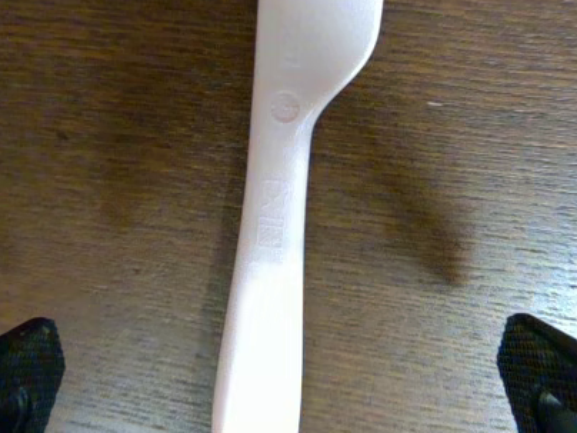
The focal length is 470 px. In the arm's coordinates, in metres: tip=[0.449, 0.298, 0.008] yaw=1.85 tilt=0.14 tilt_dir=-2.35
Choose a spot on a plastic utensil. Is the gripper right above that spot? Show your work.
Plastic utensil: pixel (290, 176)
Going straight down, the gripper lands at: (283, 311)
Gap right in the image ≈ 0.002 m
Gap up in the image ≈ 0.033 m
Image right, in the arm's axes = (cos(yaw), sin(yaw)) = (cos(1.85), sin(1.85)) = (-0.276, 0.961)
Image up, in the arm's axes = (-sin(yaw), cos(yaw)) = (-0.961, -0.276)
Move = gap right × image right + gap up × image up = 0.002 × (-0.276, 0.961) + 0.033 × (-0.961, -0.276) = (-0.032, -0.007) m
Target = tip + move = (0.449, 0.298) + (-0.032, -0.007) = (0.417, 0.291) m
Distance to move = √((-0.032)² + (-0.007)²) = 0.033 m
Lined up (within 0.02 m)? 0.033 ≥ 0.02, so no
